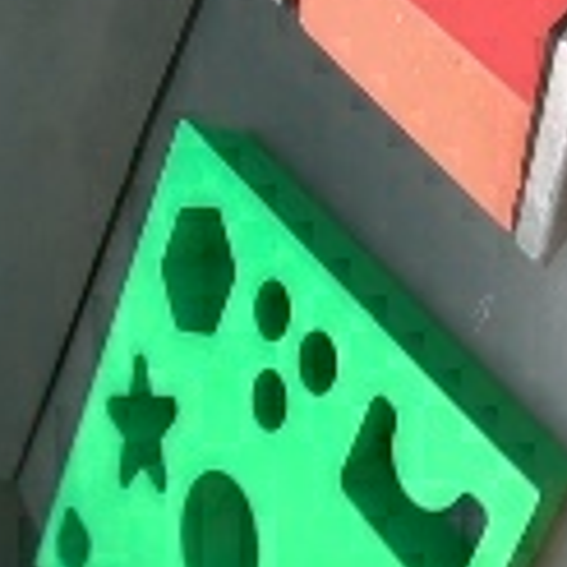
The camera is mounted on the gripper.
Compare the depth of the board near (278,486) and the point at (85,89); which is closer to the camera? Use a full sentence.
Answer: In this photo, of the board near (278,486) and the point at (85,89), the one closer to the camera is the board near (278,486).
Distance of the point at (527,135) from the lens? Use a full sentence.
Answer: The distance from the camera to the point at (527,135) is 0.121 m.
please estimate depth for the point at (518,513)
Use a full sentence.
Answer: From where the picture was taken, the point at (518,513) is about 0.267 m away.
